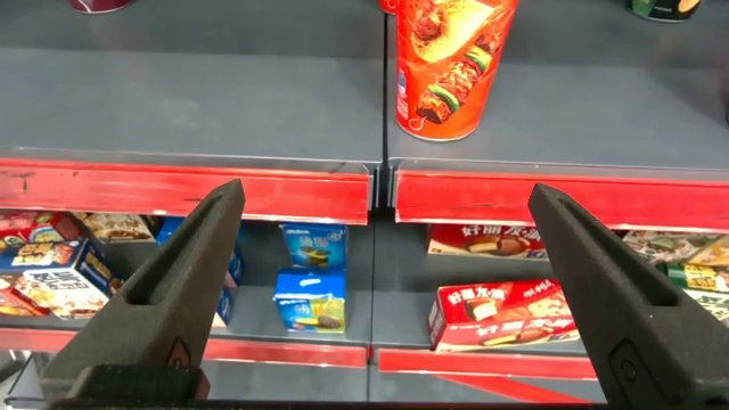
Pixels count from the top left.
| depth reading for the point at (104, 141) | 27.9 cm |
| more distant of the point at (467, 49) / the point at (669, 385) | The point at (467, 49) |
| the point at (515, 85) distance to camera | 31.9 cm |
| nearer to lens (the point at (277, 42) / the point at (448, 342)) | The point at (277, 42) |
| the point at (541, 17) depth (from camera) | 38.6 cm |
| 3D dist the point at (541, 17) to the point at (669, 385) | 41.6 cm |
